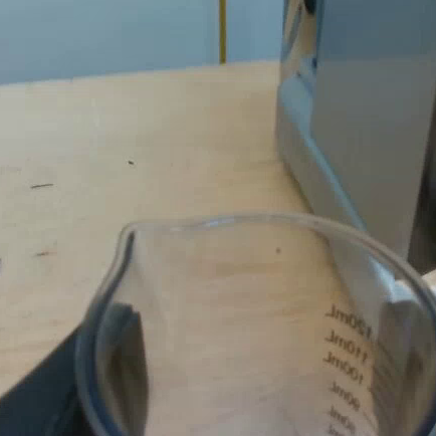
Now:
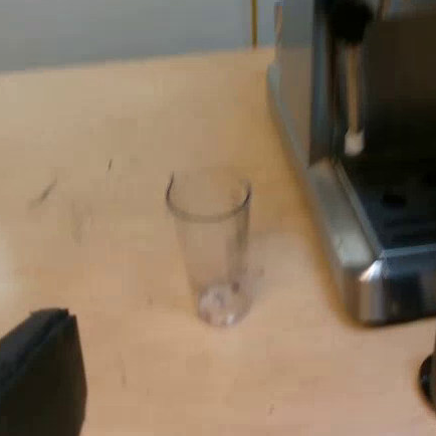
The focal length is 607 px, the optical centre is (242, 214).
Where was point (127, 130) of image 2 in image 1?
[37, 190]
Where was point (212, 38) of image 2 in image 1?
[168, 54]
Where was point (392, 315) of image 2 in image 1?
out of view
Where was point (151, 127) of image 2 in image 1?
[79, 184]
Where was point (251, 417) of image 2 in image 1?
out of view
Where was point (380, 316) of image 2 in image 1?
out of view
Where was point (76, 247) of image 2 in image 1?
out of view
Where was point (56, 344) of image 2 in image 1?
on the gripper
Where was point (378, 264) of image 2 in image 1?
out of view
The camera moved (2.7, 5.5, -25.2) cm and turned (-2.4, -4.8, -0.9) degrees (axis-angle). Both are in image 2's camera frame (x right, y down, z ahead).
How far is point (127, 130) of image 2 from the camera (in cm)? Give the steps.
Same point in image 1: (37, 190)
Lens distortion: small
Corrected for the turn = (37, 190) rotated by (2.4, 4.8, 0.9) degrees = (92, 163)
Disparity in x = 92 − 127 = -35 px
Pixels from centre = 92 − 242 = -150 px
Depth = (focal length × move right − pixels from centre × move ahead) / disparity = (607 × 2.7 − (-150) × (-25.2)) / (-35) = (1638.9 − 3780) / (-35) = -2141.1 / (-35) = 61.2 cm
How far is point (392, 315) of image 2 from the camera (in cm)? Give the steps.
Same point in image 1: out of view, so can't triangulate
Depth ≈ 41.0 cm
